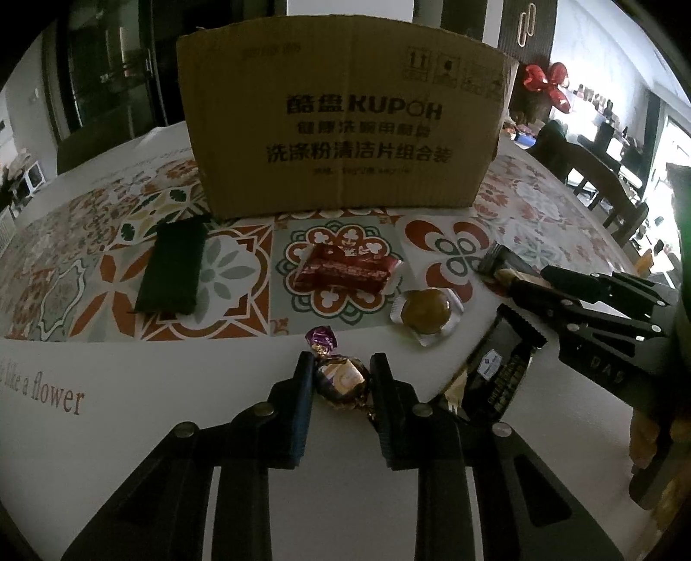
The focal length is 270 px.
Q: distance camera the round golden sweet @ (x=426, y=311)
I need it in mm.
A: 135 mm
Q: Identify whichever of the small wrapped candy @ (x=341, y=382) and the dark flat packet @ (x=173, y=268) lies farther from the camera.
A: The dark flat packet
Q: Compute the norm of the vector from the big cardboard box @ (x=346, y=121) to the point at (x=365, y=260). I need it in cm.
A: 9.1 cm
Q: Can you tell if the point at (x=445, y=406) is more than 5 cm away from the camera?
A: Yes
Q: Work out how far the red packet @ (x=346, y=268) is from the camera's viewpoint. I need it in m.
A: 0.145 m
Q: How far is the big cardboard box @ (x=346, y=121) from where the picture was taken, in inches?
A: 5.6 in
